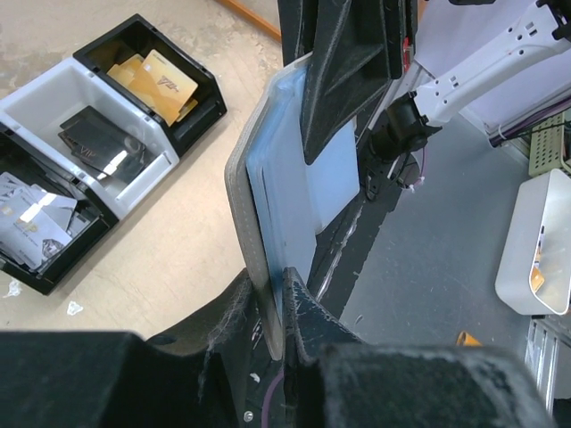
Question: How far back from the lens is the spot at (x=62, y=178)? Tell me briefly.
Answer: The spot at (x=62, y=178) sits 40.7 centimetres from the camera.

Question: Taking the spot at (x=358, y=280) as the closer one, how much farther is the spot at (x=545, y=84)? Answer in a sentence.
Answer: The additional distance from the camera to the spot at (x=545, y=84), beyond the spot at (x=358, y=280), is 13.9 centimetres.

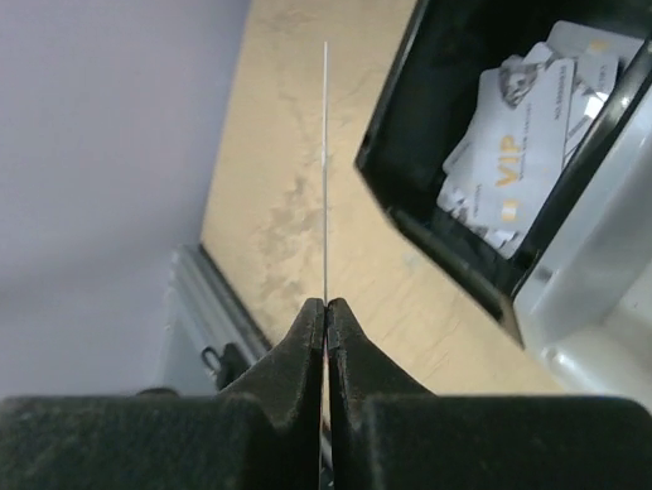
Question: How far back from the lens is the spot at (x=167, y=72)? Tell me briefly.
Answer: The spot at (x=167, y=72) sits 56.2 centimetres from the camera.

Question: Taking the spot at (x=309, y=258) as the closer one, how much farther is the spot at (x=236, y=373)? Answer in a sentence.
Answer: The additional distance from the camera to the spot at (x=236, y=373), beyond the spot at (x=309, y=258), is 10.2 centimetres.

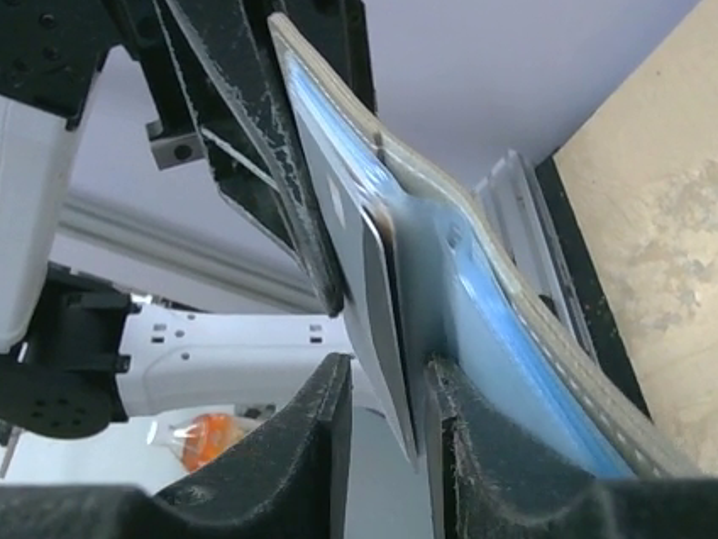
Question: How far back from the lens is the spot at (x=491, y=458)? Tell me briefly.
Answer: The spot at (x=491, y=458) sits 8.4 centimetres from the camera.

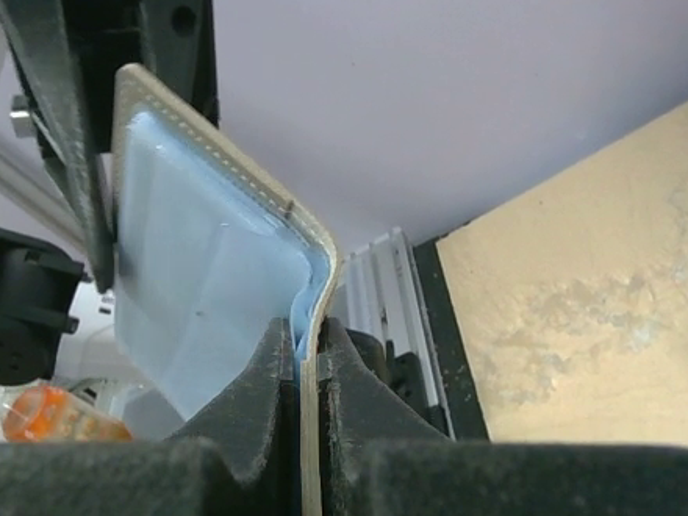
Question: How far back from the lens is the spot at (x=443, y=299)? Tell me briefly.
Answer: The spot at (x=443, y=299) sits 68.0 centimetres from the camera.

